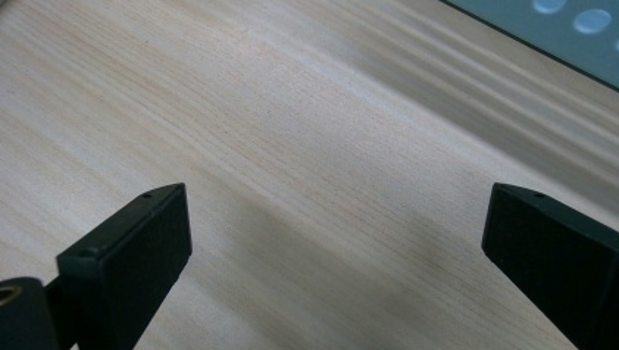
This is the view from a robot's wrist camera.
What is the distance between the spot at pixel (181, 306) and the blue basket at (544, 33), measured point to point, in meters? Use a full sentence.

The 3D distance between the spot at pixel (181, 306) and the blue basket at (544, 33) comes to 0.167 m.

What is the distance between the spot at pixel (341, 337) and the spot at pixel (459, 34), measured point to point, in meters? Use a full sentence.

The 3D distance between the spot at pixel (341, 337) and the spot at pixel (459, 34) comes to 0.127 m.

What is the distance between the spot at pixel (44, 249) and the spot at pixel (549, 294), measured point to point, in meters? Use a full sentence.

The 3D distance between the spot at pixel (44, 249) and the spot at pixel (549, 294) comes to 0.160 m.

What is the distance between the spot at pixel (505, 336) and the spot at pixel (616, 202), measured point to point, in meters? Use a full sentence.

The 3D distance between the spot at pixel (505, 336) and the spot at pixel (616, 202) comes to 0.065 m.

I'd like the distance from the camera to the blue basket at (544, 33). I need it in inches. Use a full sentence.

The blue basket at (544, 33) lies at roughly 4.7 in from the camera.

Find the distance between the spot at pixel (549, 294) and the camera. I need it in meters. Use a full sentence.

Seen from the camera, the spot at pixel (549, 294) lies at a depth of 0.070 m.

